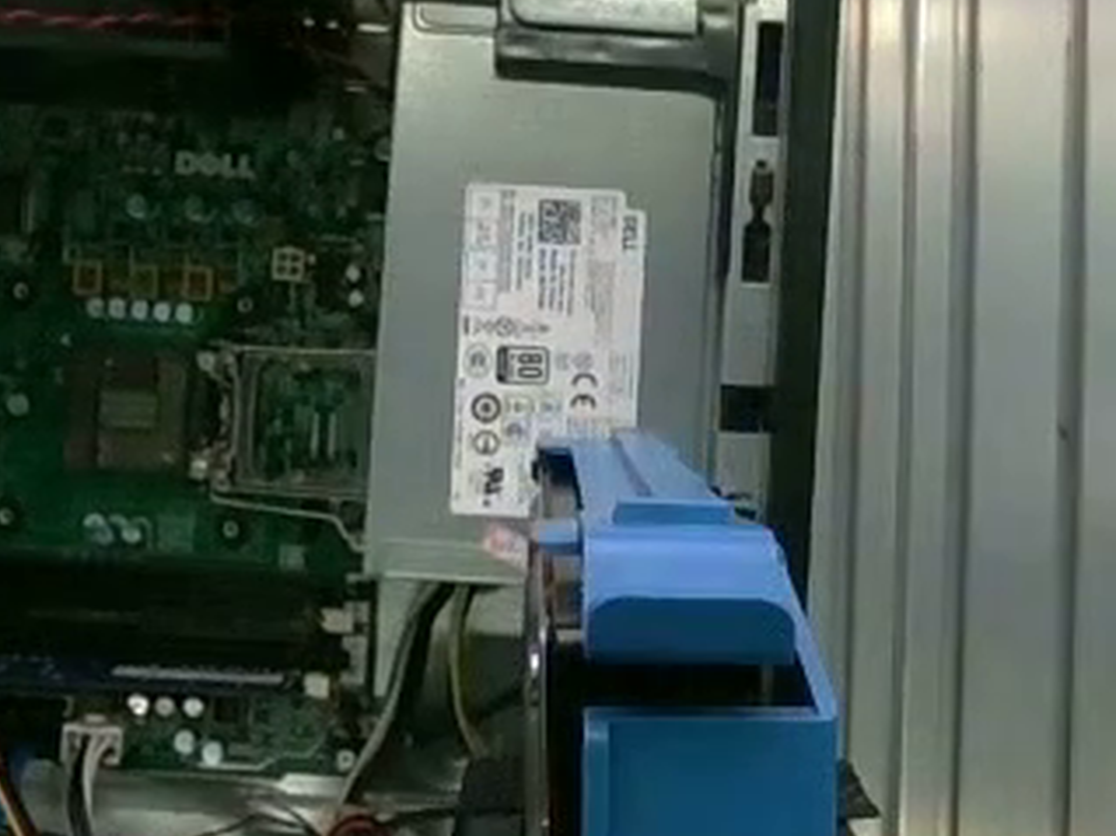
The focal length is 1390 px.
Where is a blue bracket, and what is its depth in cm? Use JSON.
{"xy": [711, 799], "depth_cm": 10.9}
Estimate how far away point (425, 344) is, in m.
0.33
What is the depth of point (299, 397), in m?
0.46
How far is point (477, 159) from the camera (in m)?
0.33
